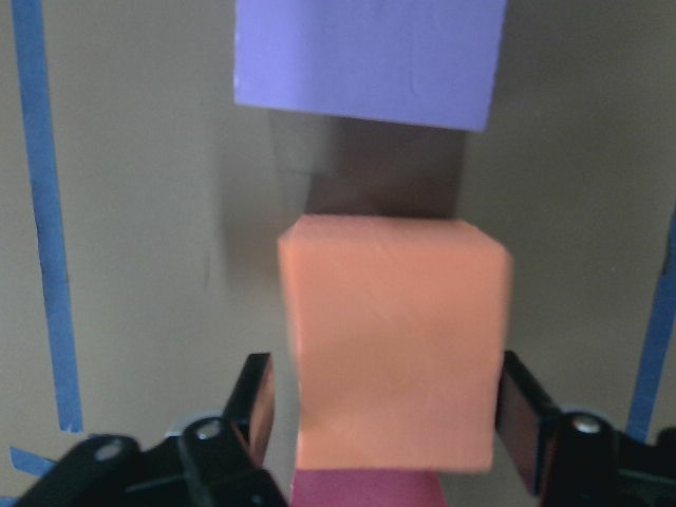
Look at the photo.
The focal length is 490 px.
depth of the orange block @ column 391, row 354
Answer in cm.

It's 13.4 centimetres away.

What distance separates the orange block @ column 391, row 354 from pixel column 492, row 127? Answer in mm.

approx 94 millimetres

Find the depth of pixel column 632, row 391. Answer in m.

Roughly 0.205 metres from the viewpoint.

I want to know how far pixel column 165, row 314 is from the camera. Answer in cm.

It's roughly 19.5 centimetres from the lens.

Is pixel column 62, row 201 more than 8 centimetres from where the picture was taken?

Yep.

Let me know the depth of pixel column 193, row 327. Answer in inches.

Roughly 7.7 inches from the viewpoint.

